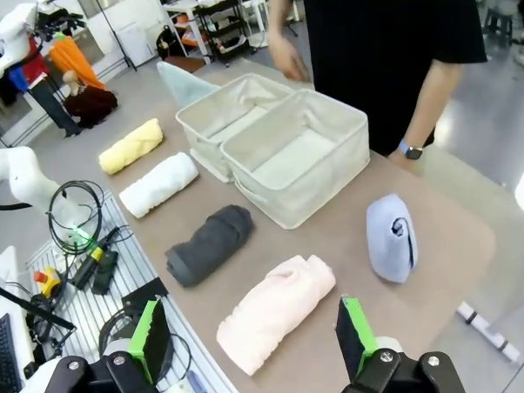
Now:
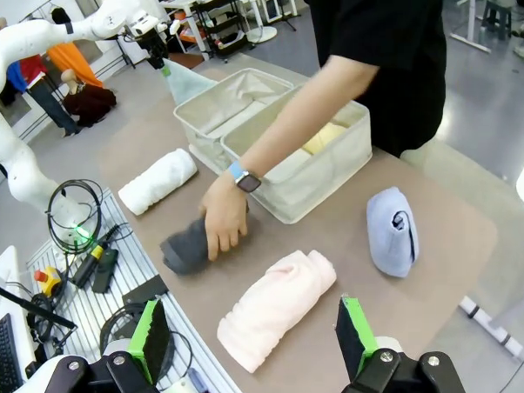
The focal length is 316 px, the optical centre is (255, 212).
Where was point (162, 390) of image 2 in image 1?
[161, 392]
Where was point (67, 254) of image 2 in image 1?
[67, 255]
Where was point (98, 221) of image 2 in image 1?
[99, 223]
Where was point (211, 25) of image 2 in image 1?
[214, 29]
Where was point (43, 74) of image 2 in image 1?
[45, 74]
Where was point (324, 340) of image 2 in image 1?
[322, 344]
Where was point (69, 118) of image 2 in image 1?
[70, 119]
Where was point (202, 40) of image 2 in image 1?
[204, 44]
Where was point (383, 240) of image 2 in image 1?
[382, 246]
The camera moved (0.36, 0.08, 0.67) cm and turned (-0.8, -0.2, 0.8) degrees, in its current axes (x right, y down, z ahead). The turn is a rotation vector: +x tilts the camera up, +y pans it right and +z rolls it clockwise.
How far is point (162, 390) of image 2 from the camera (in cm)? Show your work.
In image 1: (161, 392)
Lens distortion: too large to triangulate
Estimated depth ≈ 66.7 cm
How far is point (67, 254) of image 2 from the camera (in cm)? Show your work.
In image 1: (67, 255)
Lens distortion: too large to triangulate
Estimated depth ≈ 97.6 cm
